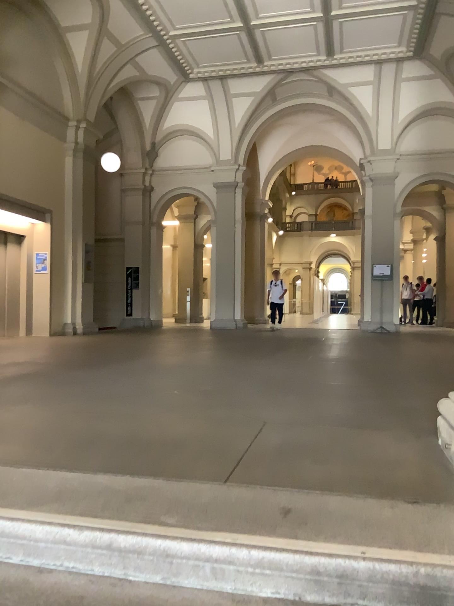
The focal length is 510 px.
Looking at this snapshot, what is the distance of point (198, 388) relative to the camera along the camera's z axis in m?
3.92

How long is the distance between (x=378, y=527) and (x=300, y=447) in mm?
822

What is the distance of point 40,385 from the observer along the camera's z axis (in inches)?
158

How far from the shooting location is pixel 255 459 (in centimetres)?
212

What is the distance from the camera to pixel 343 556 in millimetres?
1332

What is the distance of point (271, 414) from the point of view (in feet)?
9.80

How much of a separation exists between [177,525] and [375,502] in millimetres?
664

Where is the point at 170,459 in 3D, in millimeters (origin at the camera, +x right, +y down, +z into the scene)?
(-231, 675, 2096)

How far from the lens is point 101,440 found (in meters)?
2.38

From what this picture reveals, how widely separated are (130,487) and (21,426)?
1159mm

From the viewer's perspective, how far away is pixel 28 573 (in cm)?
148

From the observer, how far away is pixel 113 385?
4.02 metres

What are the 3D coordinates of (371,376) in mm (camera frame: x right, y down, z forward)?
(1277, 703, 4445)

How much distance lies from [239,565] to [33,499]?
719 mm

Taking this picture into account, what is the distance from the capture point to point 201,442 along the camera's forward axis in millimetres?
2355

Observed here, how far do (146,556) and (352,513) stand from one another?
0.64 metres

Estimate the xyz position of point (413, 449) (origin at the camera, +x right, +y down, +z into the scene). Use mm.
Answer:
(841, 686, 2264)
